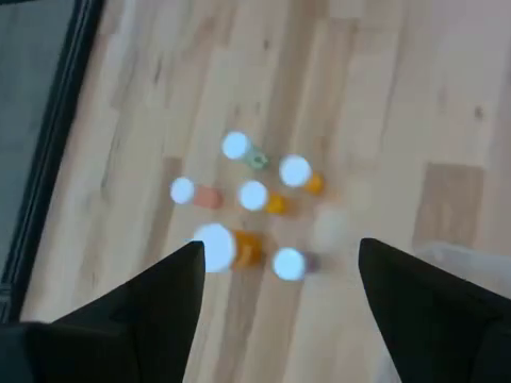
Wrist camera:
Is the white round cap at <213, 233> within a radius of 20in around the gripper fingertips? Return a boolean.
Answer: True
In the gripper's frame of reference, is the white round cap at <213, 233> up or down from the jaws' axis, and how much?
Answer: 3.4in down
